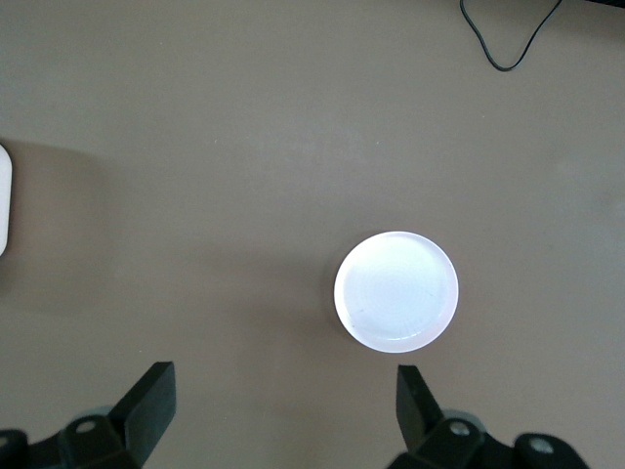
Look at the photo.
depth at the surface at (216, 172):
56.9 cm
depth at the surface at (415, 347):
57.7 cm
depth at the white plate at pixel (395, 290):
57.9 cm
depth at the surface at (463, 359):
59.1 cm
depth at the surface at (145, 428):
12.2 cm
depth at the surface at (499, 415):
59.9 cm
